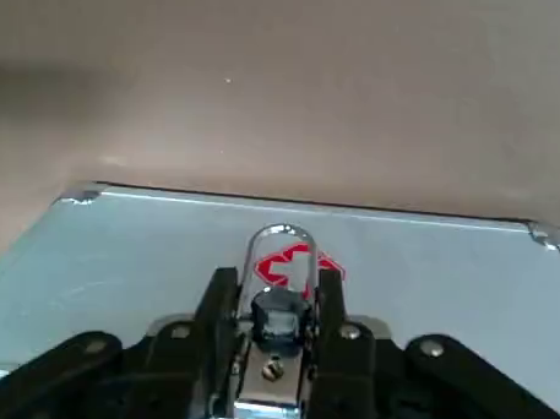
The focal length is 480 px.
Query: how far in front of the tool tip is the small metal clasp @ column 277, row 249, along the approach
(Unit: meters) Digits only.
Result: 0.033
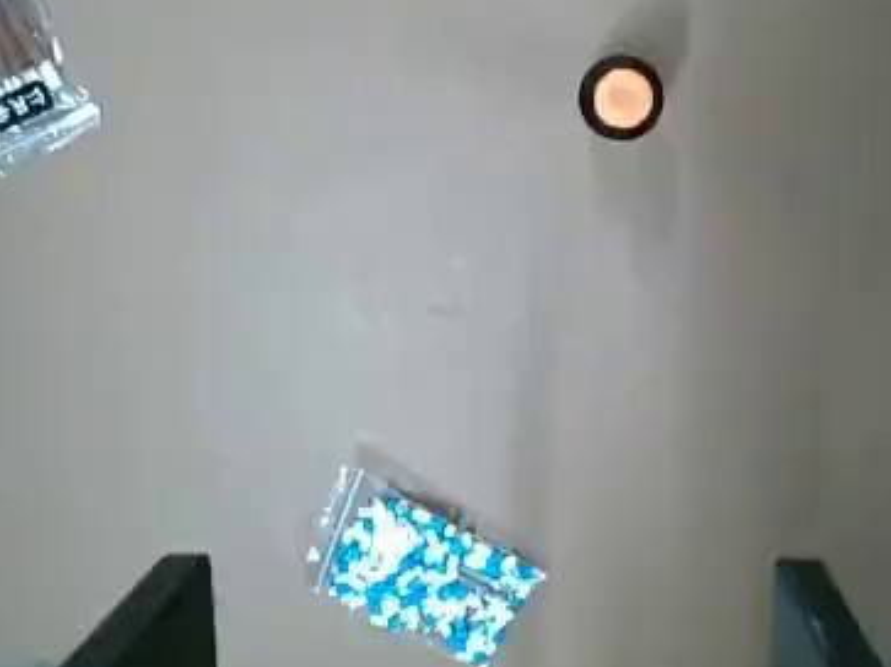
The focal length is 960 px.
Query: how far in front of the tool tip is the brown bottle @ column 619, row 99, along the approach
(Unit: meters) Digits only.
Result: 0.333
